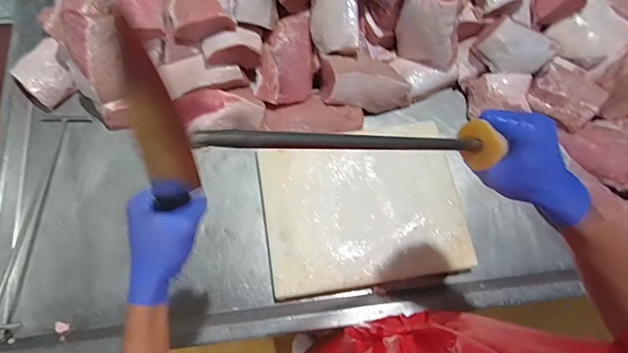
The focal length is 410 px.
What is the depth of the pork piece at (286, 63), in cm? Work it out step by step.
Endpoints: (286, 16), (286, 104)
True span ~ 17.8 cm
Apparent span = 104 - 16 = 88 px
Depth = focal length * true span / apparent span = 410 * 17.8 / 88 = 82.9 cm
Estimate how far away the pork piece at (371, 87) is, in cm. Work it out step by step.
Endpoints: (321, 81), (411, 87)
True span ~ 18.2 cm
Apparent span = sqrt((411 - 321)**2 + (87 - 81)**2) = 90 px
Depth = focal length * true span / apparent span = 410 * 18.2 / 90 = 82.9 cm
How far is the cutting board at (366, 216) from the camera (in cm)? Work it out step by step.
Endpoints: (264, 224), (467, 224)
True span ~ 37.5 cm
Apparent span = 467 - 264 = 203 px
Depth = focal length * true span / apparent span = 410 * 37.5 / 203 = 75.7 cm
